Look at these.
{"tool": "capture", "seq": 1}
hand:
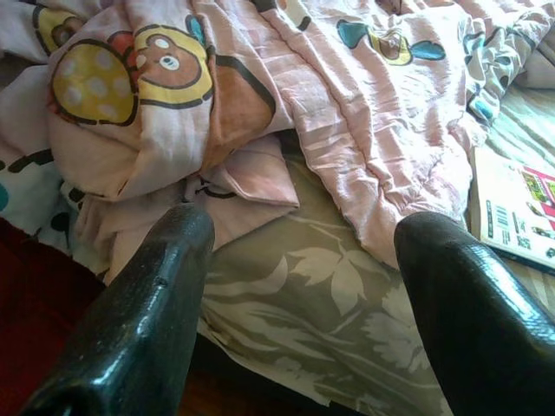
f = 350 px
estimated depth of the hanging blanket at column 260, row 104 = 28.1 cm.
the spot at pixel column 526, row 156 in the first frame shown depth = 44.8 cm.
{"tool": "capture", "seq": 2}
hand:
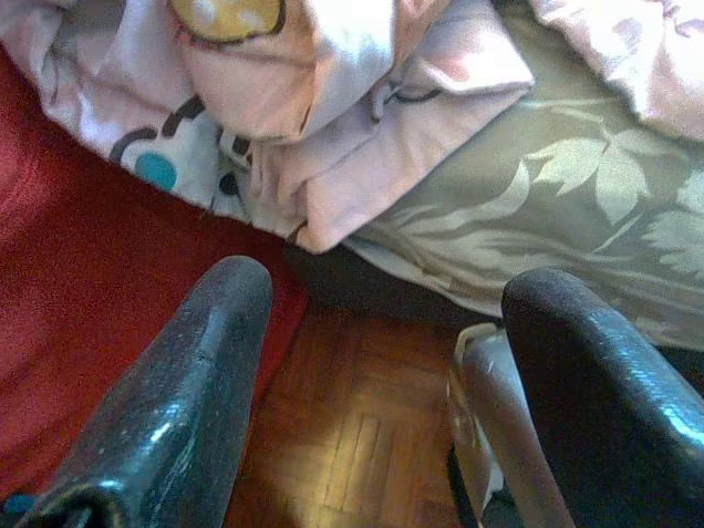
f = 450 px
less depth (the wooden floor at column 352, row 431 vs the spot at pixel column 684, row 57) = The spot at pixel column 684, row 57.
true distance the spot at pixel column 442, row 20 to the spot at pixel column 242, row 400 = 25.4 cm.
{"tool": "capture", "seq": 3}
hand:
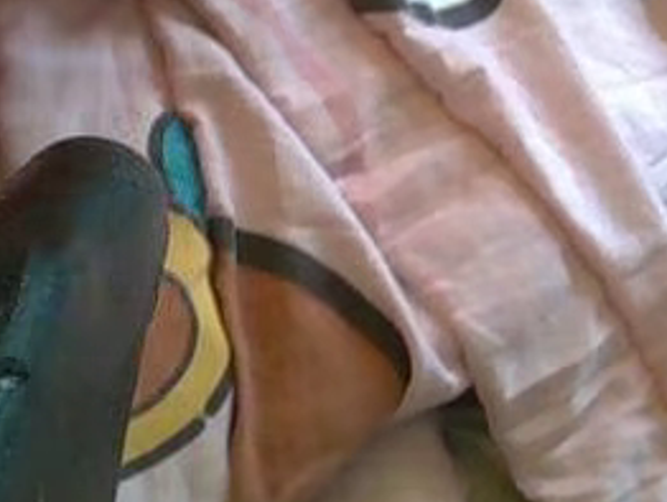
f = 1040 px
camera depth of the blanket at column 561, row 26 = 37.4 cm.
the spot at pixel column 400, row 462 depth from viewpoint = 32.9 cm.
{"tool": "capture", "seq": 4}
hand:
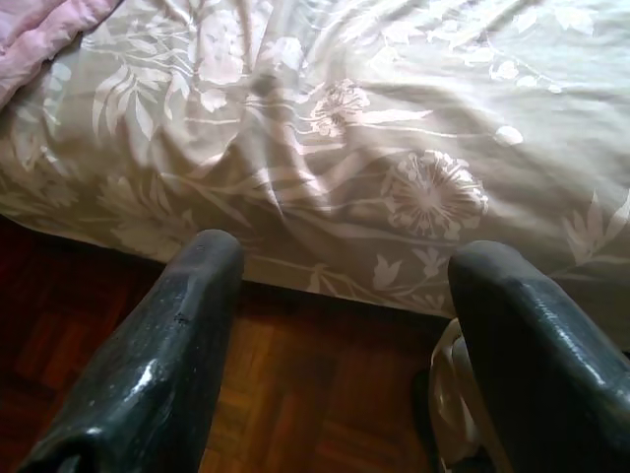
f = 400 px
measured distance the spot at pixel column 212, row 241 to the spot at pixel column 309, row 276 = 37.6 cm.
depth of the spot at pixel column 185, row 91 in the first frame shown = 24.7 cm.
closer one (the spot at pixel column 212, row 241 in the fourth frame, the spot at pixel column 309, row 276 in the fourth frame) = The spot at pixel column 212, row 241 in the fourth frame.
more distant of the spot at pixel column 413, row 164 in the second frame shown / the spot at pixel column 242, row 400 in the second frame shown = The spot at pixel column 413, row 164 in the second frame shown.
